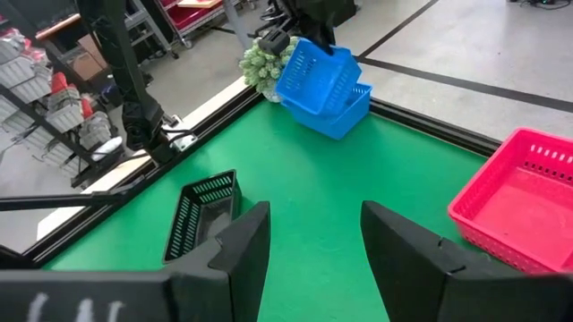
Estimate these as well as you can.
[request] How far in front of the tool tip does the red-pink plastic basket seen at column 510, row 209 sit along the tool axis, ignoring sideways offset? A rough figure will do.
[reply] About 21 cm, forward only.
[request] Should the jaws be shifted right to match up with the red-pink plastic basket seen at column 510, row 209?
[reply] yes
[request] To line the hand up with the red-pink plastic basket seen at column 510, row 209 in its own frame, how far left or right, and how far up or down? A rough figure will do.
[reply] Go 25 cm to the right and 12 cm down.
